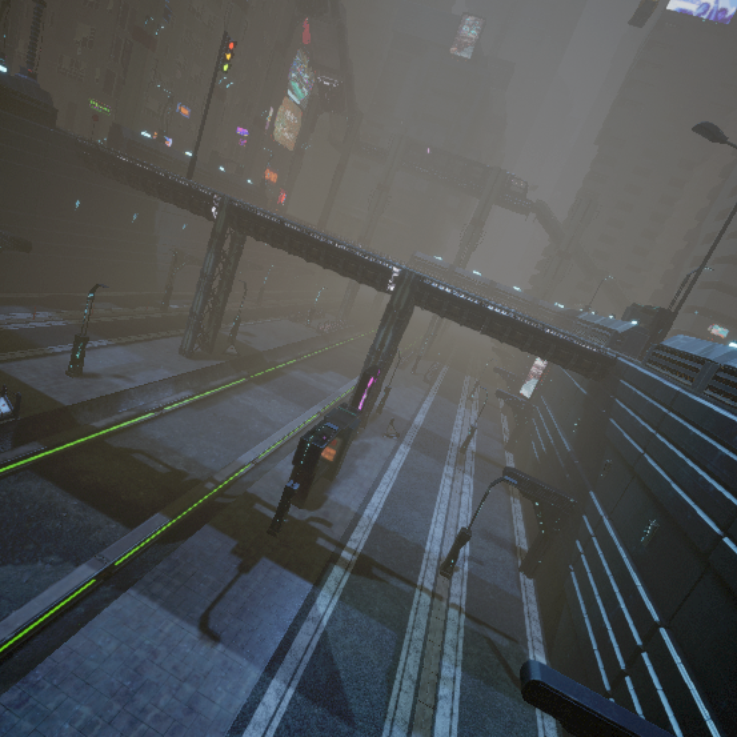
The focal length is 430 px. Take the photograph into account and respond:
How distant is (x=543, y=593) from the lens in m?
20.9

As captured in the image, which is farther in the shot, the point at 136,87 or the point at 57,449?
the point at 136,87

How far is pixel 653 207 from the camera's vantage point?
239 ft

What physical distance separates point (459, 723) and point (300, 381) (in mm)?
28955

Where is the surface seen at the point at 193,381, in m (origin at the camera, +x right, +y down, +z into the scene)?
(-12.42, 0.93, 30.35)

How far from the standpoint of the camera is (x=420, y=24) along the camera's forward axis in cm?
7859

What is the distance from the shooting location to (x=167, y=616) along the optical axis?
13446 millimetres

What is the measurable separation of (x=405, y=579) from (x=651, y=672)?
940cm

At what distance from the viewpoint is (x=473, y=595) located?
772 inches

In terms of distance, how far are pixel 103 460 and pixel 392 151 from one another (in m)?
64.2

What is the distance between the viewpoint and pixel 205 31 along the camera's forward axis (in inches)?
1961

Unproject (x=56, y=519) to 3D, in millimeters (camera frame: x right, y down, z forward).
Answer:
(-11945, 5753, 16467)

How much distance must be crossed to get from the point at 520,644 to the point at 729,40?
310 feet

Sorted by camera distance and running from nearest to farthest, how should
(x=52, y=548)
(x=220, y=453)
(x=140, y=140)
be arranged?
(x=52, y=548)
(x=220, y=453)
(x=140, y=140)

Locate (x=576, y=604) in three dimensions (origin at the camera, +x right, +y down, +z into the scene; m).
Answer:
(8.20, 9.29, 17.02)

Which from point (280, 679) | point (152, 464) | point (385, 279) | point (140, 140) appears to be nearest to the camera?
point (280, 679)

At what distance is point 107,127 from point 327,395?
36571mm

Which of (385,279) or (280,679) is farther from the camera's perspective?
(385,279)

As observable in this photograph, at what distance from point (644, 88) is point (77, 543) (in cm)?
9525

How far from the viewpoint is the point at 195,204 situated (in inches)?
1146

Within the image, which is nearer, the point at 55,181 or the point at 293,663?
the point at 293,663

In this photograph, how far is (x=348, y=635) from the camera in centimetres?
1525

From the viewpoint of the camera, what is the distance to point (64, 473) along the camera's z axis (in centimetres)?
1868
